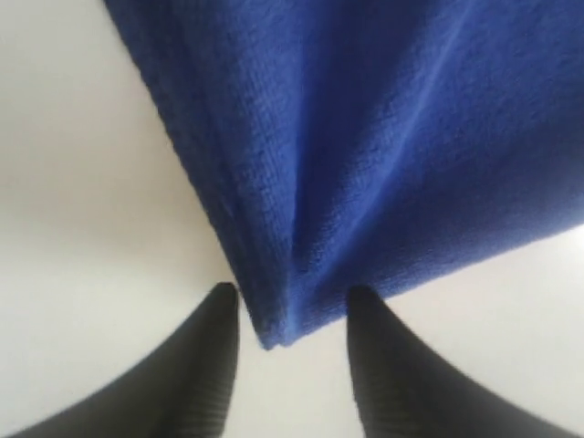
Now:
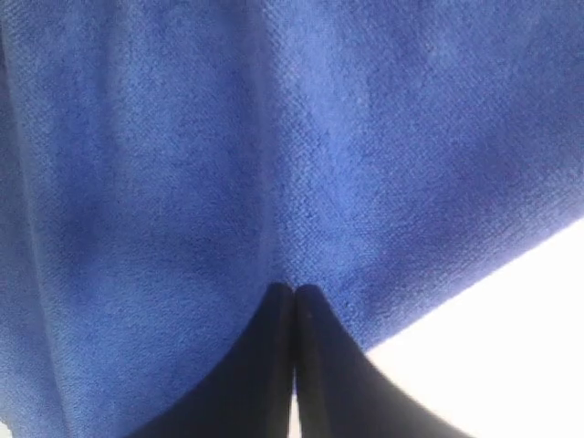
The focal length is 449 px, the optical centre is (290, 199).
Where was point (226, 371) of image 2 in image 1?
on the gripper
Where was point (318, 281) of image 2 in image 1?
moved
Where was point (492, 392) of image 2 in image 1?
out of view
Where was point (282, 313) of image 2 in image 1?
on the gripper
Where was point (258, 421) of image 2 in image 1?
on the gripper
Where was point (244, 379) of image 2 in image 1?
on the gripper
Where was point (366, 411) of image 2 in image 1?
on the gripper
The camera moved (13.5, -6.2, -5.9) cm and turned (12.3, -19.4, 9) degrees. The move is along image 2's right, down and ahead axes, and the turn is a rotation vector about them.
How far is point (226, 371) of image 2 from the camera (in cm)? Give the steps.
In image 1: it moves with the camera, so can't triangulate
Depth ≈ 7.6 cm
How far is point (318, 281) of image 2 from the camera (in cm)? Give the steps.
In image 1: it moved, so can't triangulate
Depth ≈ 11.9 cm
